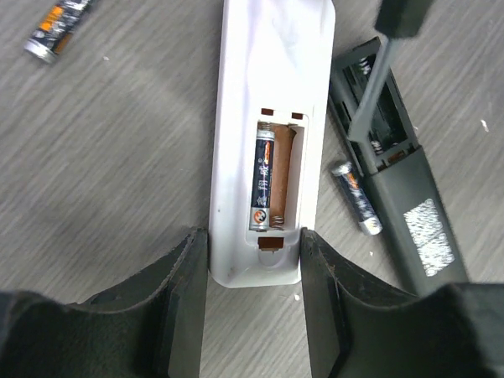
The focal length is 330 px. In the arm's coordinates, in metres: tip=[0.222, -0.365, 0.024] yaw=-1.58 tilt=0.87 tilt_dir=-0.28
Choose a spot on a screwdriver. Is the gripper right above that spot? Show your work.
Screwdriver: pixel (402, 14)
Spot straight below the gripper: (255, 236)
Gap right in the image: about 0.013 m
Gap up in the image: about 0.065 m
Image right, in the arm's axes = (cos(yaw), sin(yaw)) = (cos(-1.58), sin(-1.58)) = (-0.009, -1.000)
Image up, in the arm's axes = (-sin(yaw), cos(yaw)) = (1.000, -0.009)
Move = gap right * image right + gap up * image up = 0.013 * (-0.009, -1.000) + 0.065 * (1.000, -0.009) = (0.065, -0.014) m
Target = tip + move = (0.222, -0.365) + (0.065, -0.014) = (0.287, -0.379) m
Length of the move = sqrt(0.065^2 + (-0.014)^2) = 0.066 m
Lined up (within 0.02 m)? 0.066 >= 0.02, so no
